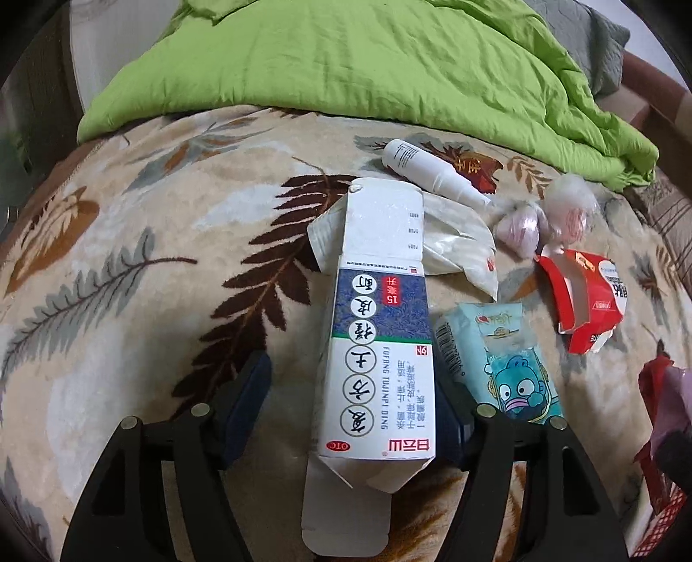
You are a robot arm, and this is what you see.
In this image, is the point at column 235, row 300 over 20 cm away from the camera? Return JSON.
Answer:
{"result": false}
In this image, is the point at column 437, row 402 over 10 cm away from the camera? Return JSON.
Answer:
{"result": false}
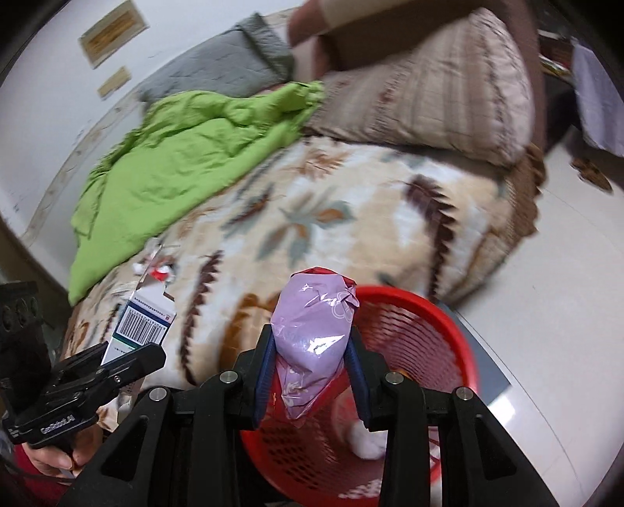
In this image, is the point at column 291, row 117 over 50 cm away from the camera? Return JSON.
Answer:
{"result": true}
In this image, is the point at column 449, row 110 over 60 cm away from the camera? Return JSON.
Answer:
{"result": false}
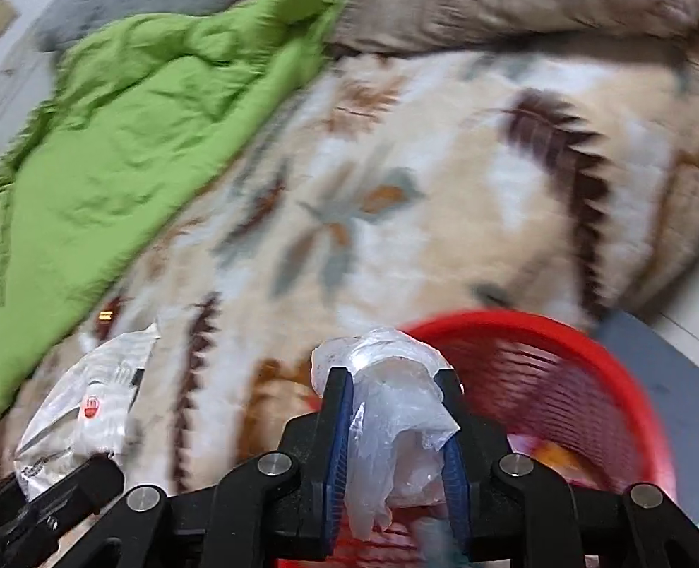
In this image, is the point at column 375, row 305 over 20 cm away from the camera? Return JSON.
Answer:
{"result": true}
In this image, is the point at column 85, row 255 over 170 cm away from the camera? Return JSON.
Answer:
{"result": false}
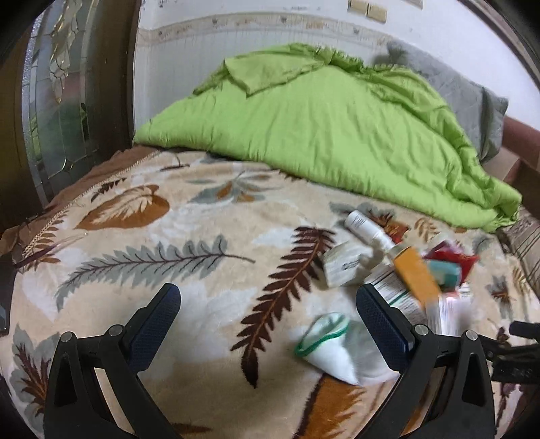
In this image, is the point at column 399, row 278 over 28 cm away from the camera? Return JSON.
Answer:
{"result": false}
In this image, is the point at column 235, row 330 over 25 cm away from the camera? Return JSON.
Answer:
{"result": false}
